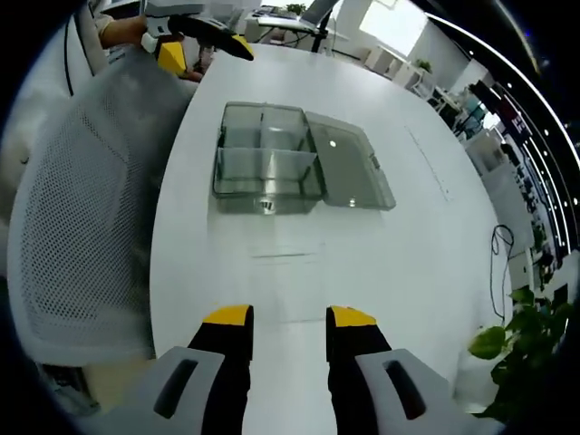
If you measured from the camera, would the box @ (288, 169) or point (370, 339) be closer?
The nearer one is point (370, 339).

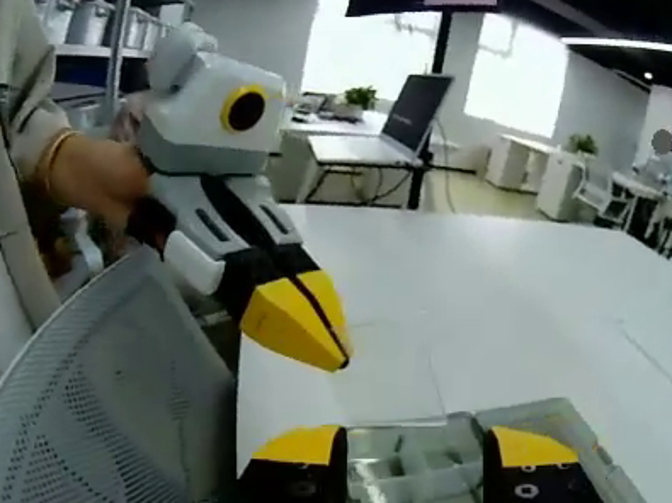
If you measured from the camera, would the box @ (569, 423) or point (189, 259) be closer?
The nearer one is point (189, 259).

